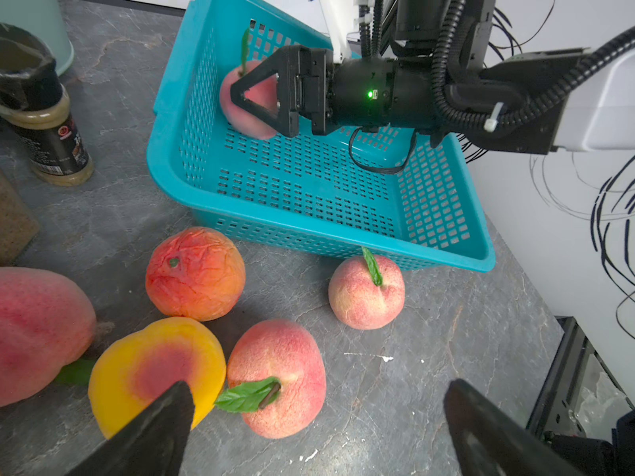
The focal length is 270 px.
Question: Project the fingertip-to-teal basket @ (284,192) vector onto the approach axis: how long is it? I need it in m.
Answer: 0.26 meters

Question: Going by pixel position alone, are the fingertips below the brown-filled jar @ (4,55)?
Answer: Yes

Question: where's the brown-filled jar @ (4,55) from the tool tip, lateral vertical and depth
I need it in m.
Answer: Left: 0.18 meters; up: 0.11 meters; forward: 0.12 meters

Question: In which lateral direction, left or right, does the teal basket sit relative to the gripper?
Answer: Left

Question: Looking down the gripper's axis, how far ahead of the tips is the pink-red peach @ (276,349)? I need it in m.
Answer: 0.08 meters

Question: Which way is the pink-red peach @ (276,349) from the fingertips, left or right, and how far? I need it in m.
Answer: Left: 0.03 meters

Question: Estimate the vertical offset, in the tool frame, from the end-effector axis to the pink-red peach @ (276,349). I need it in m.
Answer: Down: 0.06 meters

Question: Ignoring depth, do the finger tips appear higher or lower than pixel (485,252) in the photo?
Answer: Lower

